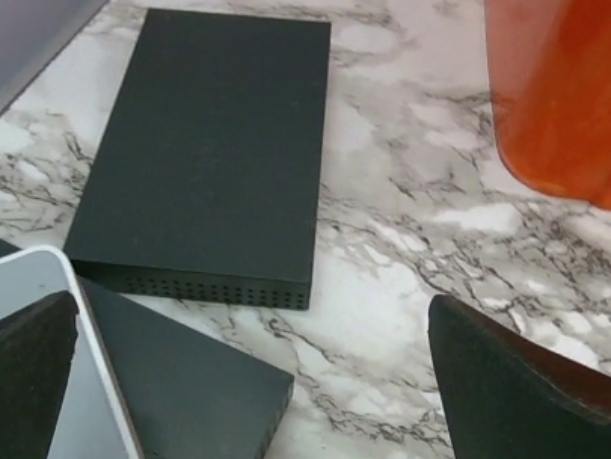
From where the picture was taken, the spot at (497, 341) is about 4.3 in away.
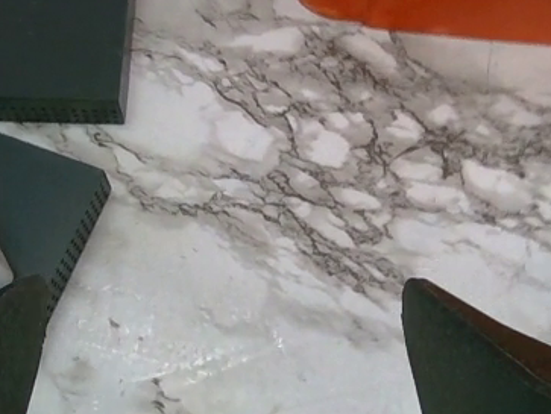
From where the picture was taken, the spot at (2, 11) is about 11.7 in away.
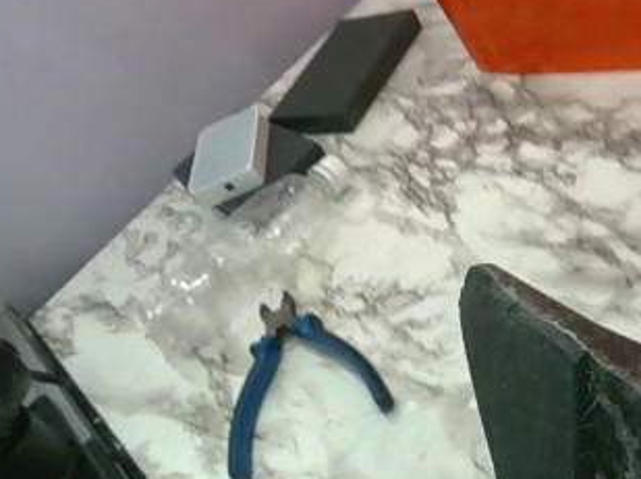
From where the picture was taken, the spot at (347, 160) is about 29.3 in away.
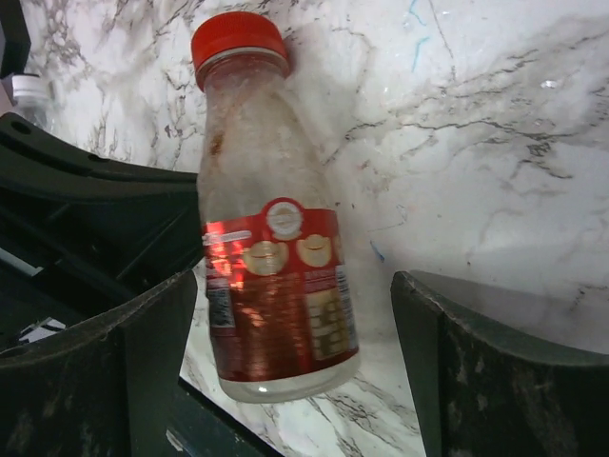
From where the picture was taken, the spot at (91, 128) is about 14.3 in away.
